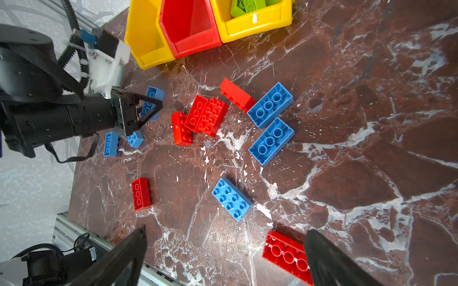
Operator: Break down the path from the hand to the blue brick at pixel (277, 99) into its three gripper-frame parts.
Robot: The TCP reaches the blue brick at pixel (277, 99) after a tool-frame translation of 84 mm to the right, 32 mm up and 195 mm forward.
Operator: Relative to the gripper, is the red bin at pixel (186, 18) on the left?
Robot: yes
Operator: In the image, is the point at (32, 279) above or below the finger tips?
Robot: The point at (32, 279) appears below the finger tips in the image.
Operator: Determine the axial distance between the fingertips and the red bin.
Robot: In the gripper's forward direction, the gap from the tips to the red bin measures 391 mm.
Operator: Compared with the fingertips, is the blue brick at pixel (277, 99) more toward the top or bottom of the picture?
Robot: The blue brick at pixel (277, 99) is nearer the top of the picture than the fingertips.
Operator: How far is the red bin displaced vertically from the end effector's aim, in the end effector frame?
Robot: In the wrist view, the vertical jog that puts the tool tip in line with the red bin is 164 mm up.
